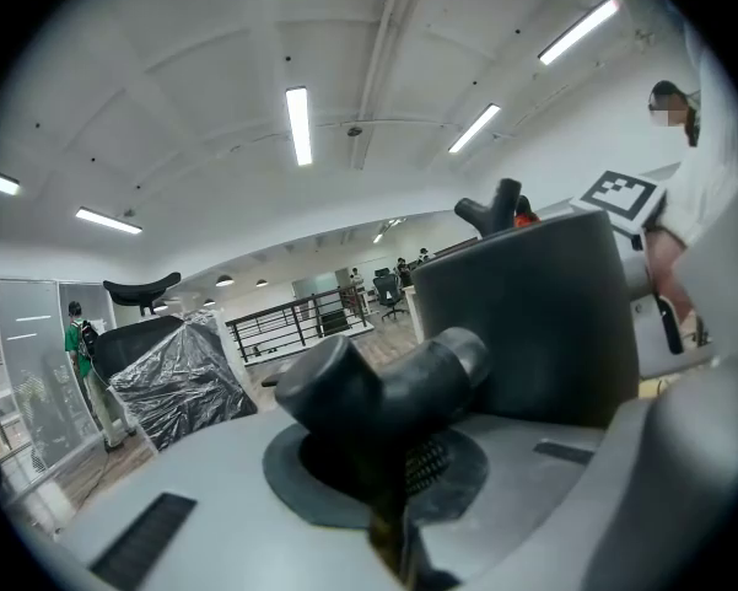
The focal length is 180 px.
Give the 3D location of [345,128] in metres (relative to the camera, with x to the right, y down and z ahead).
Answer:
(-0.373, -2.767, 2.426)

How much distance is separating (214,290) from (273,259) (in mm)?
1924

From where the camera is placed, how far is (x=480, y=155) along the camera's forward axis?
11.085 ft

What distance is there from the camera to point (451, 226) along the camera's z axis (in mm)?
5031

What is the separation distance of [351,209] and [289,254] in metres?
2.168

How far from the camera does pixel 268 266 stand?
14.683 ft

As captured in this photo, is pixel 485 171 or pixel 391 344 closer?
pixel 391 344

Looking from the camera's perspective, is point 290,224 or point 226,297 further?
point 226,297

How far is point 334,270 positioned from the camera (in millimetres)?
4885

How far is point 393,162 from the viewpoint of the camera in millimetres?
3553

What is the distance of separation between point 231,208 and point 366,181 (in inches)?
111.82

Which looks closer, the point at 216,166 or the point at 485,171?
the point at 216,166

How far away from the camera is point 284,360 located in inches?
121.36

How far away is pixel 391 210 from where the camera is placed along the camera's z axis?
146.28 inches

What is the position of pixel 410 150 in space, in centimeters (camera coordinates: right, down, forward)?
(87.8, -301.8, 322.7)

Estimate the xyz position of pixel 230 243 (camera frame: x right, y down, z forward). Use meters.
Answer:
(-2.728, -1.023, 3.058)

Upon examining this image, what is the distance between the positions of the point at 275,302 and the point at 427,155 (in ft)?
16.972

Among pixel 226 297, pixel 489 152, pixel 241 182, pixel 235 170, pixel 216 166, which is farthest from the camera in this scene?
pixel 226 297

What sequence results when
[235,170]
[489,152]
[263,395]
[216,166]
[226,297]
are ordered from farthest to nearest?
[226,297], [489,152], [235,170], [216,166], [263,395]

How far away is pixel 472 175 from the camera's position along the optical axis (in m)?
3.884

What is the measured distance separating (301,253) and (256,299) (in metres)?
1.738

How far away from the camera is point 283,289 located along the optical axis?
15.230ft

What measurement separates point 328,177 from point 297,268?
2.406m
